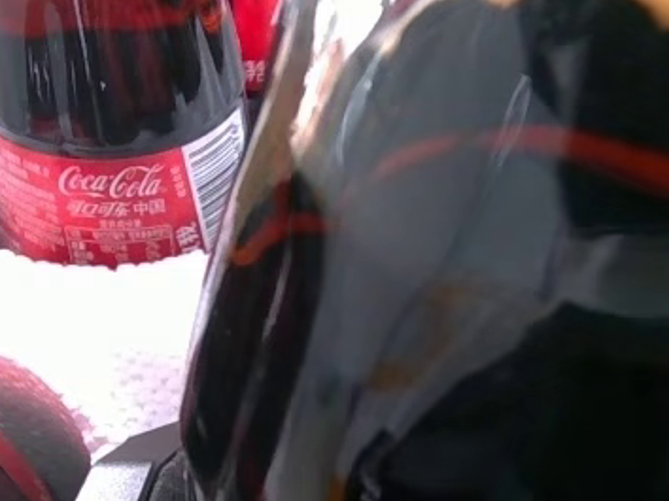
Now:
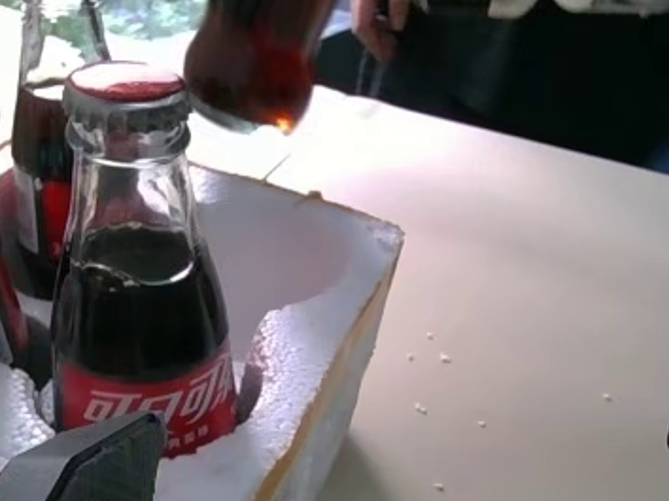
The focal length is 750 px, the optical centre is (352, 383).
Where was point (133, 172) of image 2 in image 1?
out of view
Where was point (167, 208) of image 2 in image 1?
out of view
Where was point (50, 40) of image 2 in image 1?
out of view
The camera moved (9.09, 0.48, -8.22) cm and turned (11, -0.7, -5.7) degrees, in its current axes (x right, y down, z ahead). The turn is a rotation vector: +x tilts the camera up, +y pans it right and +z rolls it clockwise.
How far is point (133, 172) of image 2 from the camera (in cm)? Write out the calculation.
Same point in image 1: out of view, so can't triangulate
Estimated depth ≈ 17.0 cm
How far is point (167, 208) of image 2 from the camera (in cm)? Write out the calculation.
Same point in image 1: out of view, so can't triangulate
Estimated depth ≈ 17.9 cm
